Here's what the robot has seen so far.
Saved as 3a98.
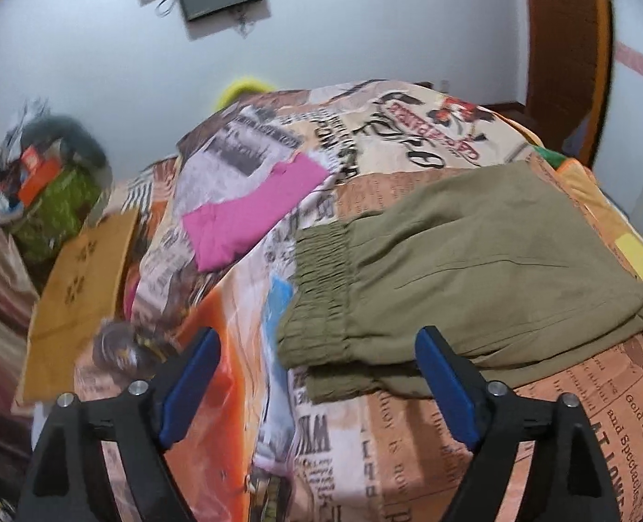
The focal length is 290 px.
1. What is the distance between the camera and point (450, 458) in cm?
13 centimeters.
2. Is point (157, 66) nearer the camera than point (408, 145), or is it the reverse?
Point (408, 145).
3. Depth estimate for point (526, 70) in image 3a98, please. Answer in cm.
145 centimeters.
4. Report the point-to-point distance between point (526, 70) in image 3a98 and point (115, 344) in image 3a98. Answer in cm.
274 centimeters.
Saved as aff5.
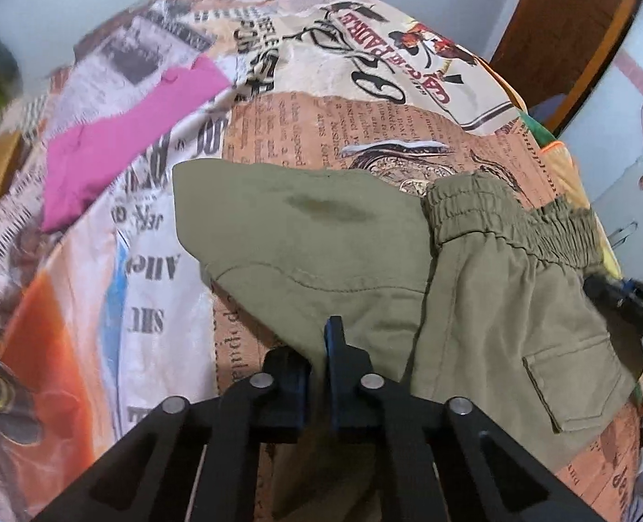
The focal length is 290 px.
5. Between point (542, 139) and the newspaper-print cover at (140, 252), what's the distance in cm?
51 centimeters.
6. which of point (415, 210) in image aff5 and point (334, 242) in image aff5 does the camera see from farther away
Point (415, 210) in image aff5.
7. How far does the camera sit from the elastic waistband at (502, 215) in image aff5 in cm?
15 centimeters.
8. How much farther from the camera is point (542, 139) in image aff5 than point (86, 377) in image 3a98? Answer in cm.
9 centimeters.
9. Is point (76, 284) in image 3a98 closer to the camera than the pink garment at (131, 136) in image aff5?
No.
